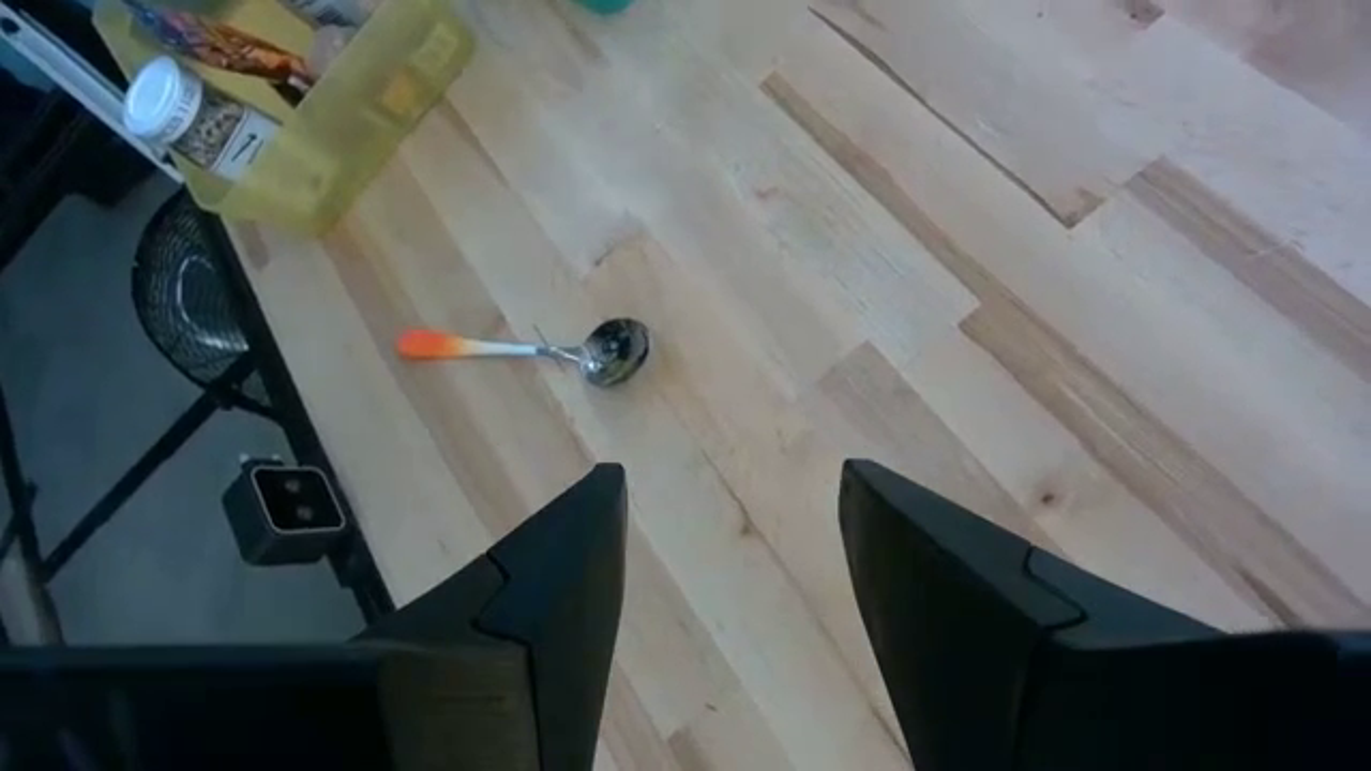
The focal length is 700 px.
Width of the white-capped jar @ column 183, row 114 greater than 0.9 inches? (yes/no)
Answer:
Yes
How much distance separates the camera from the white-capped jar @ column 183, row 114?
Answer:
About 14.1 inches
